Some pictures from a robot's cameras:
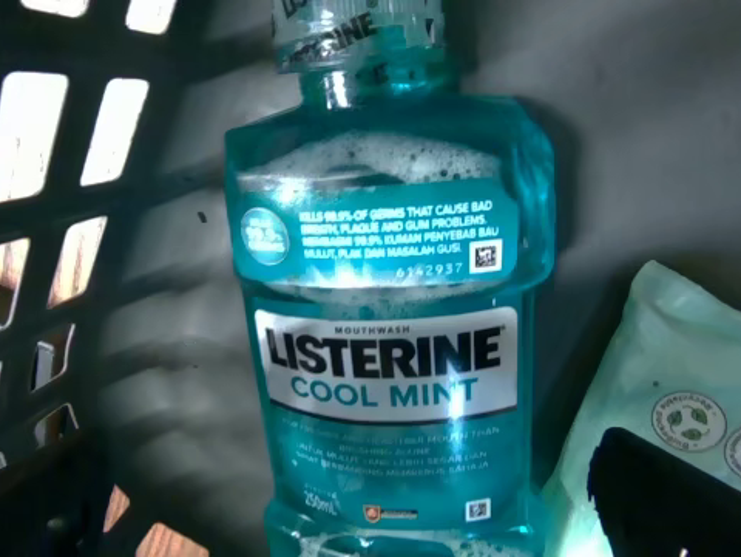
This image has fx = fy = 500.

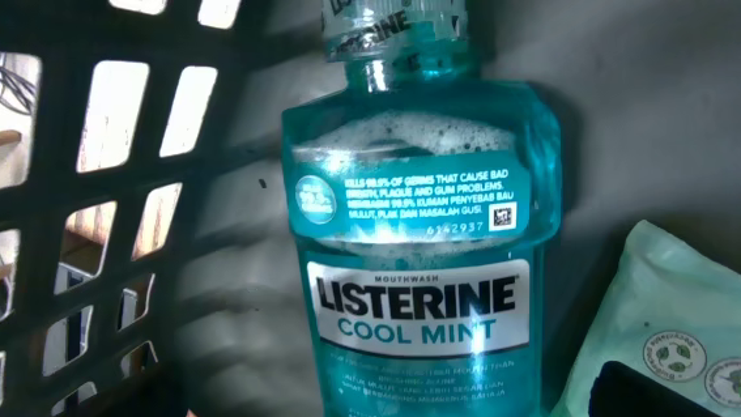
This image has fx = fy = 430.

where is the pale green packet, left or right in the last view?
right

